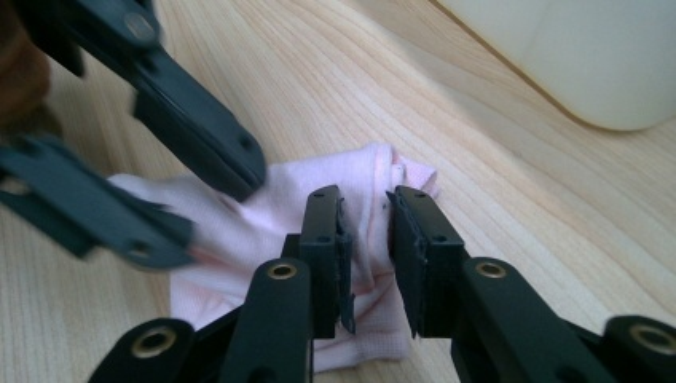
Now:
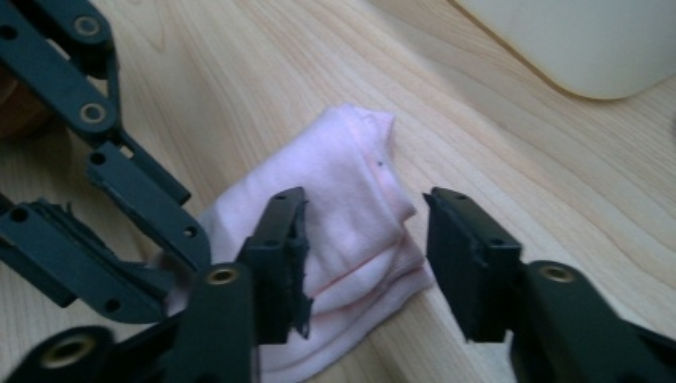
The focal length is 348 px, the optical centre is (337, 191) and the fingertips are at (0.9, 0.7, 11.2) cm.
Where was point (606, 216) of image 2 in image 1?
[627, 252]
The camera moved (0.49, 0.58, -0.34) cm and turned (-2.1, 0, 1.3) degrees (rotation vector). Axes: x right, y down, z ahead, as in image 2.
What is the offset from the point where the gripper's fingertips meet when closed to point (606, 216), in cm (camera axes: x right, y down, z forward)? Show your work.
Same point in image 1: (627, 252)
Lens distortion: small
Corrected for the turn = (627, 252) rotated by (2.1, 0, -1.3) degrees = (627, 232)
Disparity in x = 627 - 606 = 21 px
Pixels from centre = 627 - 337 = 290 px
Depth = (focal length * move right - pixels from centre * move ahead) / disparity = (348 * 0.49 - 290 * (-0.34)) / 21 = (170.52 - (-98.6)) / 21 = 269.12 / 21 = 12.8 cm
Right of the camera = (x - centre x) * depth / focal length = (606 - 337) * 12.8 / 348 = 9.9 cm
Down from the camera = (y - centre y) * depth / focal length = (216 - 191) * 12.8 / 348 = 0.9 cm
Offset = (right, down, depth) - fingertips = (9.9, 0.9, 12.8) - (0.9, 0.7, 11.2) = (9.0, 0.2, 1.6) cm
Is that point where the fingertips would close? no
